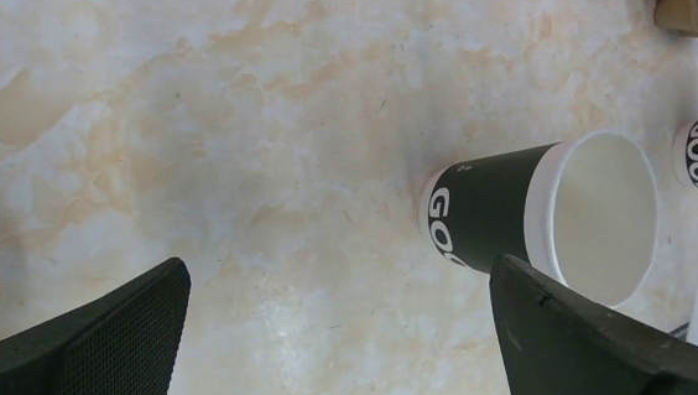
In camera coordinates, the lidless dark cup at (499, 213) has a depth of 27 centimeters.
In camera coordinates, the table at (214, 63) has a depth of 27 centimeters.
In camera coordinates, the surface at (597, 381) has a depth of 9 centimeters.
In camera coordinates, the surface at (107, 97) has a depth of 24 centimeters.
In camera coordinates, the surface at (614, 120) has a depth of 45 centimeters.
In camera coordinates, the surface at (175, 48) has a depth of 26 centimeters.
